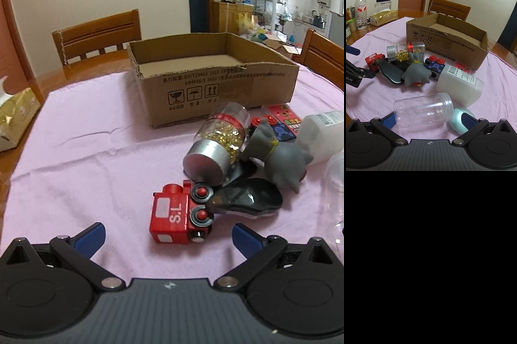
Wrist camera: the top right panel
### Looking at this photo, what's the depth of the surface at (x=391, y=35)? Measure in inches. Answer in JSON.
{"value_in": 12.8}

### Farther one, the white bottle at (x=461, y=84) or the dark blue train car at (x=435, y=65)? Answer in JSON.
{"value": "dark blue train car"}

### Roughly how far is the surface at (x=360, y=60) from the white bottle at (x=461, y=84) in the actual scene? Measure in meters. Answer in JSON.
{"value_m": 0.282}

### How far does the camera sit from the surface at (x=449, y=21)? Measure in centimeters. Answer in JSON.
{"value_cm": 39.8}

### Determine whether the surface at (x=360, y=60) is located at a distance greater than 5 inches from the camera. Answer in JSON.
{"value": true}

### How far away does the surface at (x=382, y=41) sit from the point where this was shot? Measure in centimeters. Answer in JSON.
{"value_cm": 29.8}

